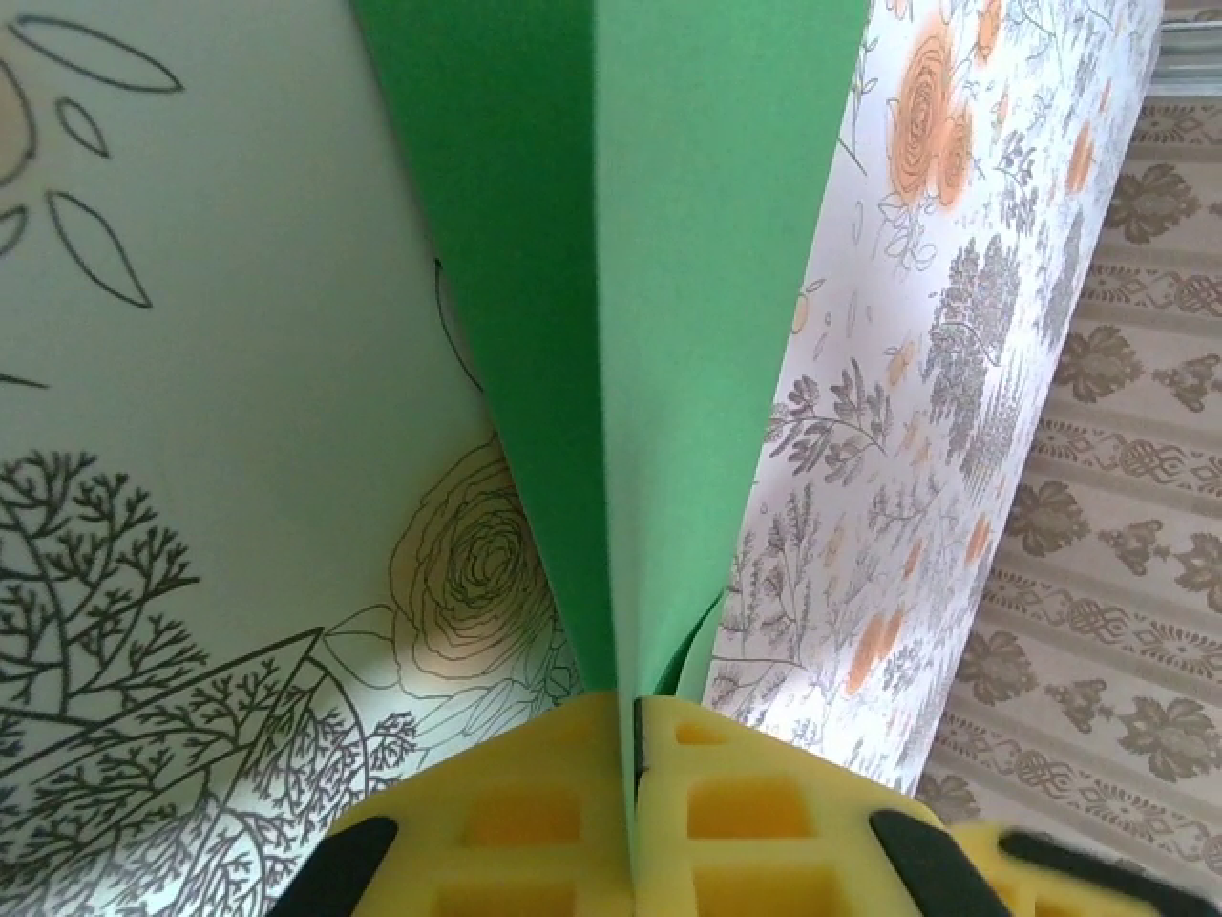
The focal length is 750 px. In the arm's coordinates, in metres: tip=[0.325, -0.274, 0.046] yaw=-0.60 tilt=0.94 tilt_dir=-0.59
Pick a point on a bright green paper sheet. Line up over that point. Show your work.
Bright green paper sheet: at (621, 157)
Going straight down, the gripper lands at: (464, 642)
Offset right in the image ≈ 0.017 m
Offset up in the image ≈ 0.066 m
Image right, in the arm's axes = (cos(yaw), sin(yaw)) = (cos(-0.60), sin(-0.60)) = (0.825, -0.565)
Image up, in the arm's axes = (-sin(yaw), cos(yaw)) = (0.565, 0.825)
Move = offset right × image right + offset up × image up = 0.017 × (0.825, -0.565) + 0.066 × (0.565, 0.825) = (0.051, 0.045) m
Target = tip + move = (0.325, -0.274) + (0.051, 0.045) = (0.376, -0.229) m
Length of the move = √(0.051² + 0.045²) = 0.068 m
Lined up before moving (within 0.02 m)? 0.068 ≥ 0.02, so no
